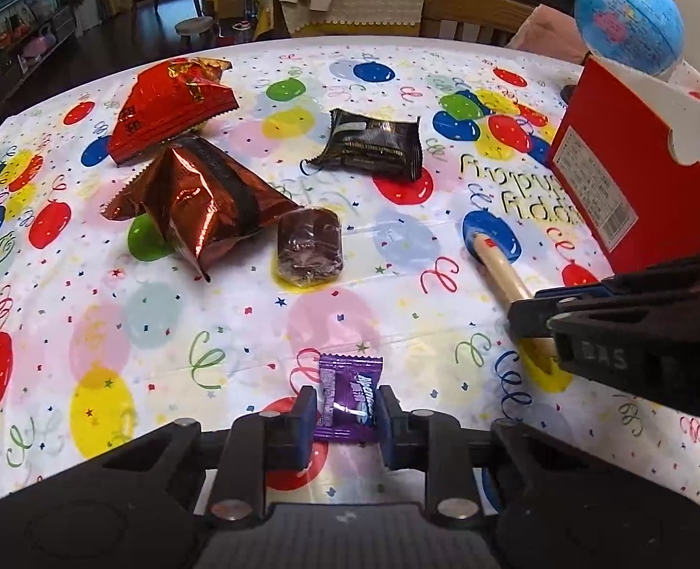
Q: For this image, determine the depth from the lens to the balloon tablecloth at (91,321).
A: 7.1 inches.
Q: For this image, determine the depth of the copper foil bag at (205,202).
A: 6.8 inches.
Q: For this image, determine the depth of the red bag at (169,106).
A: 9.3 inches.
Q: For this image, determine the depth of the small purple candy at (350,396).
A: 6.2 inches.
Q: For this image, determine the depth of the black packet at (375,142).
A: 9.6 inches.
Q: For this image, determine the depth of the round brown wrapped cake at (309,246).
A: 7.4 inches.
